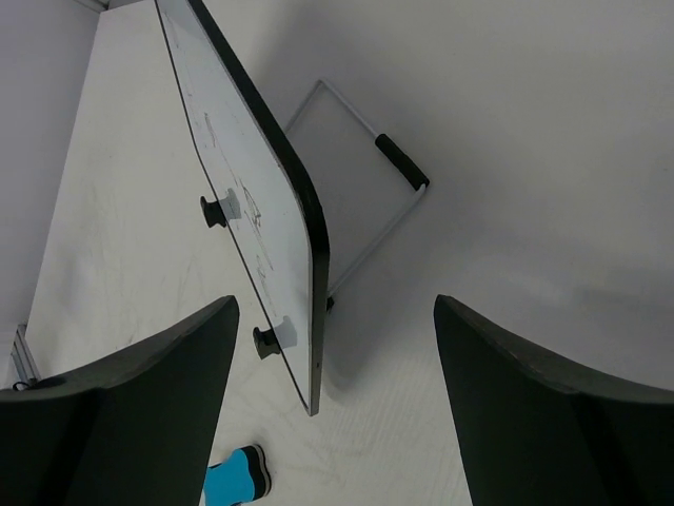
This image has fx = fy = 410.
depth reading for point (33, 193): 86.6 cm
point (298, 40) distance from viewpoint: 37.7 cm
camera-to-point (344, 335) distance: 29.8 cm
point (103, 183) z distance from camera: 67.2 cm
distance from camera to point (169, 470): 9.1 cm
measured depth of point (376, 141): 29.4 cm
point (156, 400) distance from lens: 8.5 cm
